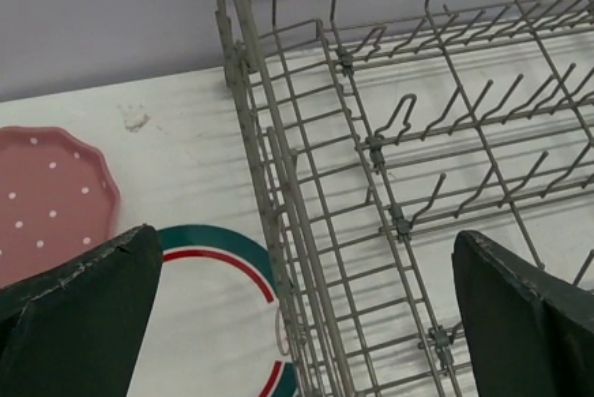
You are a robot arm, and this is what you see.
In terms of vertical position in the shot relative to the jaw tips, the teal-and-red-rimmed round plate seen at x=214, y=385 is further down.
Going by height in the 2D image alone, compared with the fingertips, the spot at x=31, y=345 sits lower.
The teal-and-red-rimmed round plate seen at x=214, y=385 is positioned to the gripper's left.
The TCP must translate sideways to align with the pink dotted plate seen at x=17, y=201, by 27.9 cm left.
